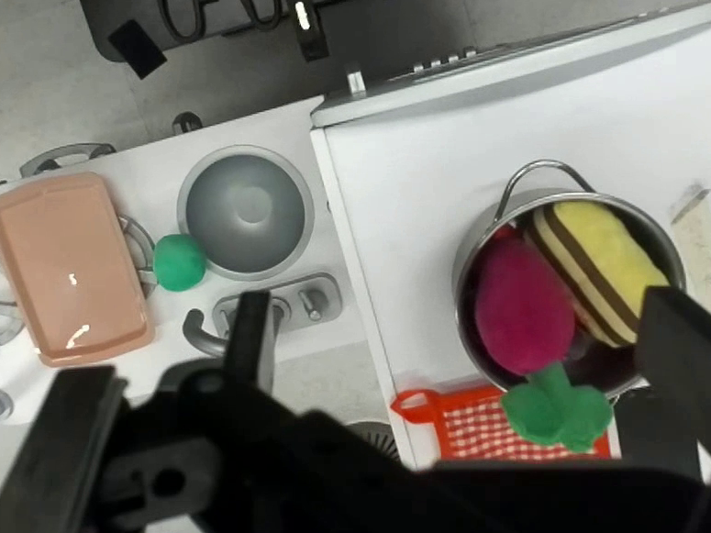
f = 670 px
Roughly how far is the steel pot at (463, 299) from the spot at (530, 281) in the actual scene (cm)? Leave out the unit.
4.2

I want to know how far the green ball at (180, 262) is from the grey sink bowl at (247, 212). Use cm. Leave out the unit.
11.4

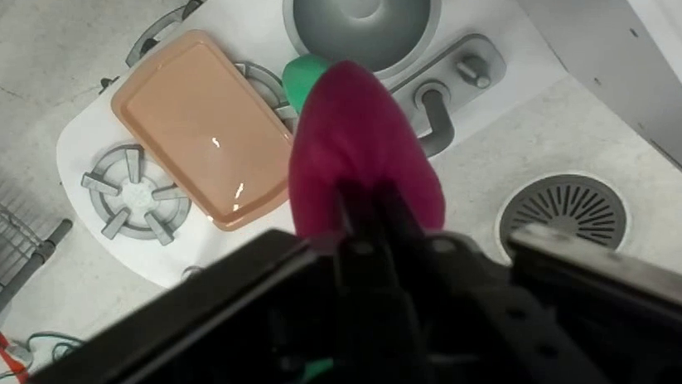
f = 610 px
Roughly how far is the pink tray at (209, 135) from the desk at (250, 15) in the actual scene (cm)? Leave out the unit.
14.4

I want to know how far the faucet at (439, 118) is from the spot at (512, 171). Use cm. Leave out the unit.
61.0

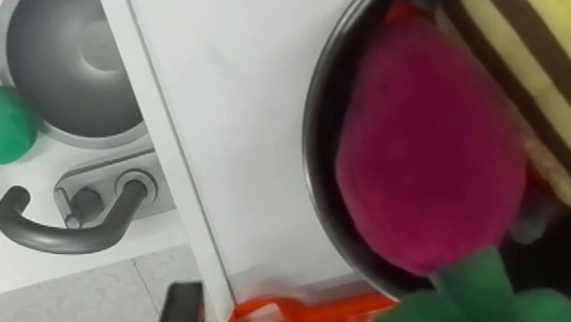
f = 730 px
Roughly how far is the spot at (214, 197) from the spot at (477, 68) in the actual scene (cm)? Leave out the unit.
11.2

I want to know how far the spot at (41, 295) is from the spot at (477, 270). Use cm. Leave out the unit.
113.7

